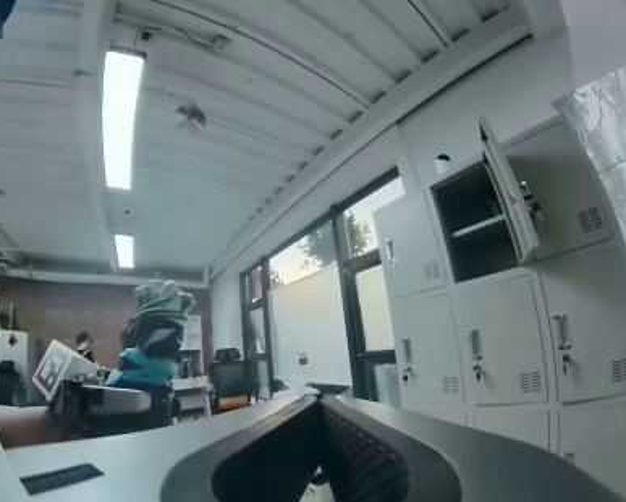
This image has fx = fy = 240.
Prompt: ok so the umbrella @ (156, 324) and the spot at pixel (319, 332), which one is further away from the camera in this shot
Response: Looks like the spot at pixel (319, 332).

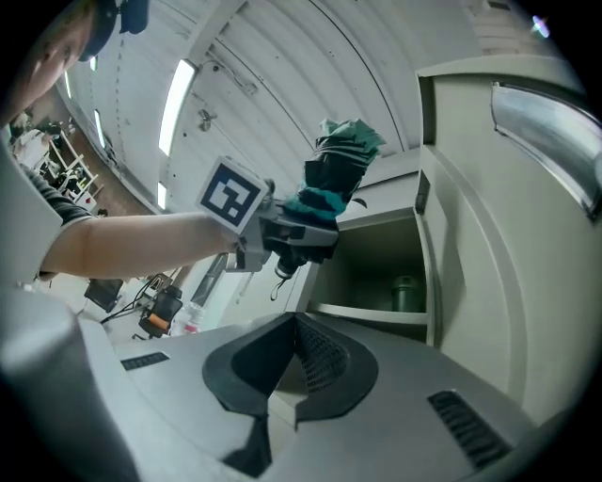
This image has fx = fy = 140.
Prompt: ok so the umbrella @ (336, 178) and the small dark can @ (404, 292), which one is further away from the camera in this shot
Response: Looks like the small dark can.

